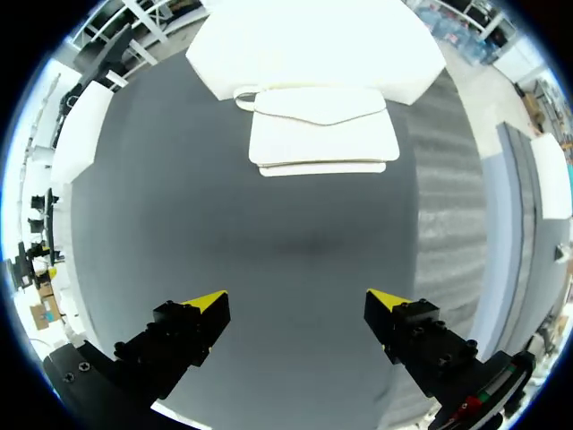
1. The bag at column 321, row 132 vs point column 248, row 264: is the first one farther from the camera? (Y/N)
N.
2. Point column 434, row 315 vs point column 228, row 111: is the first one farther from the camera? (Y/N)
N.
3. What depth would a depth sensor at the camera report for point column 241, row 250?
Approx. 29.0 cm.
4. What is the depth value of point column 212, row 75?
Approx. 21.7 cm.
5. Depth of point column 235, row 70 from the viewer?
Approx. 21.9 cm.
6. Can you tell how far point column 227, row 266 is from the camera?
Approx. 29.2 cm.
